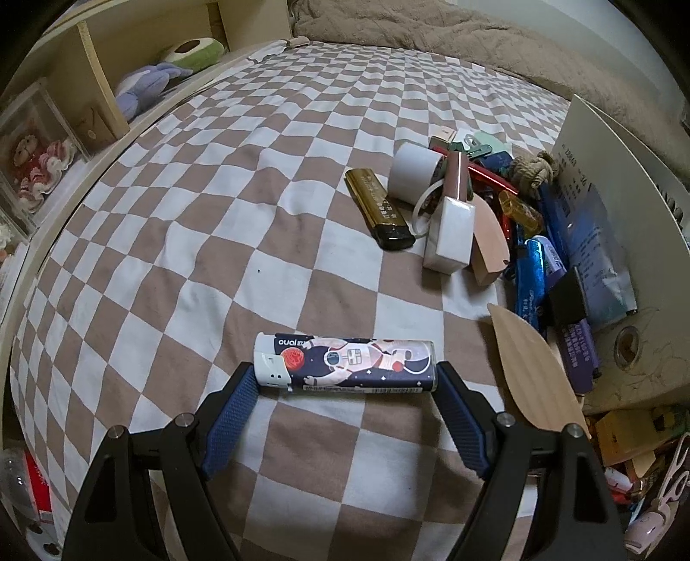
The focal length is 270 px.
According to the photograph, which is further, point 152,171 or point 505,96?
point 505,96

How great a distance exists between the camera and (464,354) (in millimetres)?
132

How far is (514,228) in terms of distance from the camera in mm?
161

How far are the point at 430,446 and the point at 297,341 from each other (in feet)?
0.26

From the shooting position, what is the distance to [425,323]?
141mm

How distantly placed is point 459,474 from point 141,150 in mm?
455

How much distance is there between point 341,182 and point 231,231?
0.09 m

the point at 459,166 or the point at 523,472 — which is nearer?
the point at 523,472

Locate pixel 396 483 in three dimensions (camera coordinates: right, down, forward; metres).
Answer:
(0.025, 0.085, 0.097)

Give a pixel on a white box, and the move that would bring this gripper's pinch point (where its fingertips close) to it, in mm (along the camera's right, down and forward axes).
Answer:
(449, 236), offset (60, -68, 6)

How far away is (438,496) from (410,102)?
42.7 centimetres

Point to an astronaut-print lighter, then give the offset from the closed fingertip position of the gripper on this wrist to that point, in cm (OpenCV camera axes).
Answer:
[345,364], offset (0.1, -0.8, -2.6)

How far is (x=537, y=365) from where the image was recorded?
0.11 m

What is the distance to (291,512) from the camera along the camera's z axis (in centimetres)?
8.8

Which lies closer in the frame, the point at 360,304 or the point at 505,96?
the point at 360,304

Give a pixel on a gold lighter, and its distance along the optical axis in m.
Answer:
(380, 209), 0.172 m

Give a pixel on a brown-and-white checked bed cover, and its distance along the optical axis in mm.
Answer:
(180, 241), 161 mm

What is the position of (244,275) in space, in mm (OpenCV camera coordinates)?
(-58, -12, 148)

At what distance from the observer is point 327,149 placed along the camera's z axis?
221 millimetres

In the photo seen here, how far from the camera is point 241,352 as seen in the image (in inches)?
4.95

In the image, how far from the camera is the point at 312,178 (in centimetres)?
19.5
